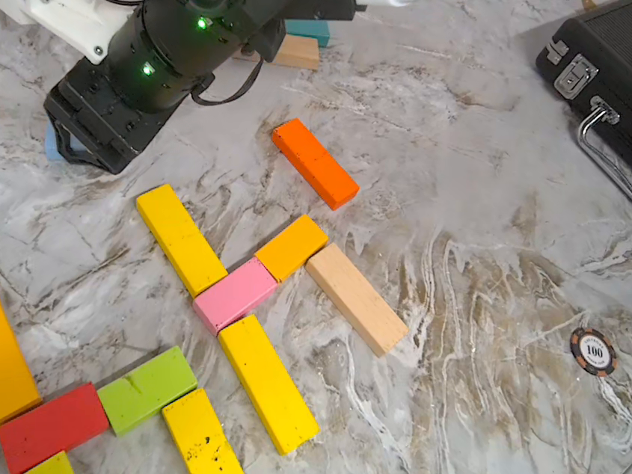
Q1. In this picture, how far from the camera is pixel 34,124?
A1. 403 mm.

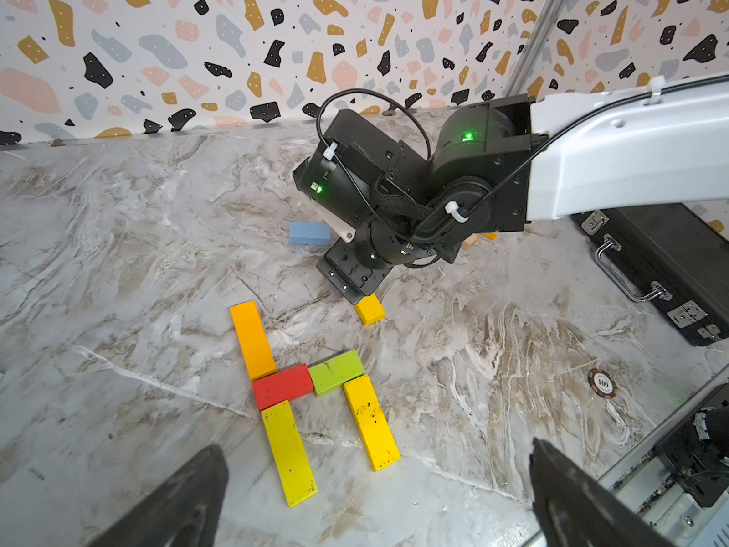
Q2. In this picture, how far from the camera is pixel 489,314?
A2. 441 mm.

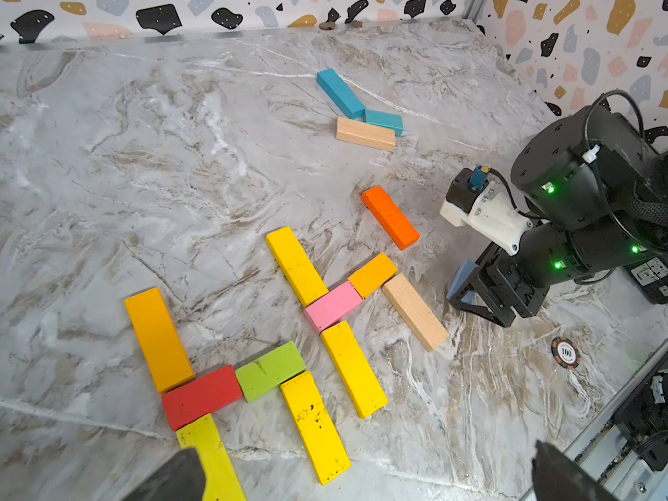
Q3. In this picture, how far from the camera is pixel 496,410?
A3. 346 mm.

